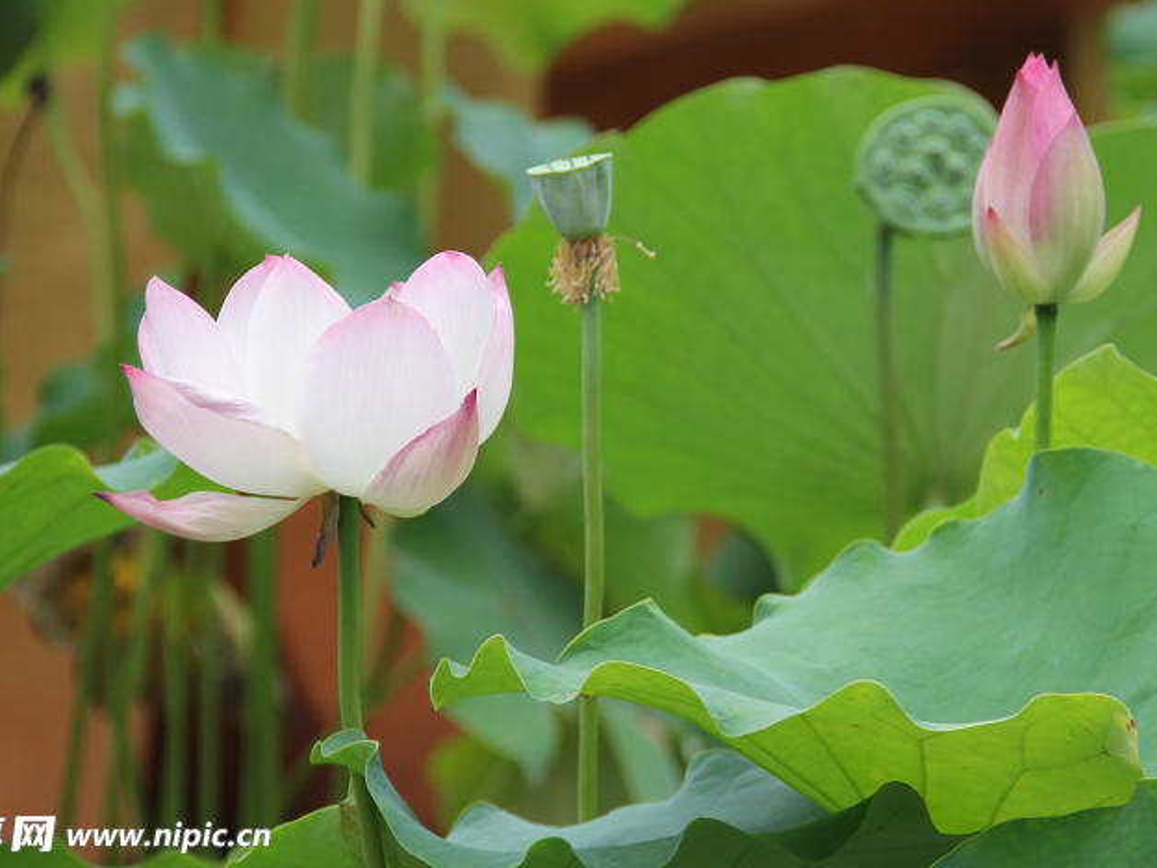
(1) In this photo, does pixel <961, 562> lie less than 1.7 metres from the point the shot was taken from?
Solution: yes
(2) In this photo, does pixel <874, 618> lie less than 2 metres from the point the shot was taken from?
Solution: yes
(3) In this photo, does the green lotus seed pod at pixel <924, 164> lie less than 2 metres from the point the shot was taken from?
Solution: yes
(4) In this photo, does the dark green leaf at pixel <1072, 655> lie less than 2 metres from the point the shot was taken from?
Solution: yes
(5) In this photo, does the pink lotus petal at pixel <204, 512> lie less than 2 metres from the point the shot was taken from?
Solution: yes
(6) In this photo, does the pink lotus bud at pixel <319, 394> lie less than 0.6 metres from the point the shot was taken from?
Solution: no
(7) Distance, the lotus bud at pixel <1046, 199> to the dark green leaf at pixel <1072, 655>? Use a full sentence.
Solution: As the crow flies, the lotus bud at pixel <1046, 199> to the dark green leaf at pixel <1072, 655> is 0.201 metres.
(8) Camera-to-lotus bud at pixel <1046, 199> range? Use a full sentence.
Solution: The lotus bud at pixel <1046, 199> lies at roughly 0.934 metres from the camera.
